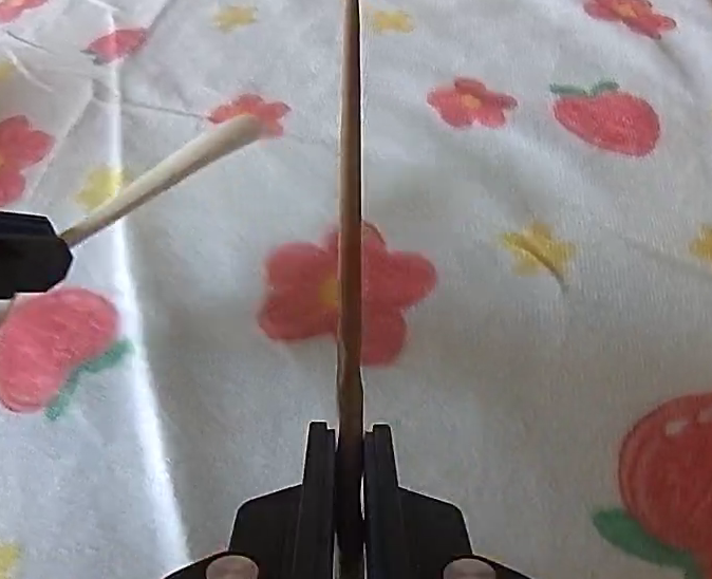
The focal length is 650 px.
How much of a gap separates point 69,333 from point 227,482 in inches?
3.07

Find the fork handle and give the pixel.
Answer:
(171, 175)

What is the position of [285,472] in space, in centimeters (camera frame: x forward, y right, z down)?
(17.1, -1.9, 5.0)

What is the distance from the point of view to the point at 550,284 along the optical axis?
0.676 feet

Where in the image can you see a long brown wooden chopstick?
(349, 206)

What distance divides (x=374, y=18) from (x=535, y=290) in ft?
0.595

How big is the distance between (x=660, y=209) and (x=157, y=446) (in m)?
0.193

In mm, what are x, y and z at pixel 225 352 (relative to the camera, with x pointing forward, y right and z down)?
(195, -40, 19)

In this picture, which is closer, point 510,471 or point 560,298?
point 510,471

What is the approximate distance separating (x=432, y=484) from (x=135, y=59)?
25.1 centimetres

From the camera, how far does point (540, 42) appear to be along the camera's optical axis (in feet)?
0.970

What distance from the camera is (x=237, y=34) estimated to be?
1.011 ft

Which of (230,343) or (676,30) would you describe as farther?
(676,30)

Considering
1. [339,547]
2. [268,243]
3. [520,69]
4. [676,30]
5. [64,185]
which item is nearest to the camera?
[339,547]

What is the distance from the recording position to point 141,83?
28.6cm

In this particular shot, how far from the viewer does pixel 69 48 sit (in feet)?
1.033

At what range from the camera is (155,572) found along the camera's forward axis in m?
0.153

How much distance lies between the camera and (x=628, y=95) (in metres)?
0.269

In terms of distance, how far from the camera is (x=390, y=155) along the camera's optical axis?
0.246 metres
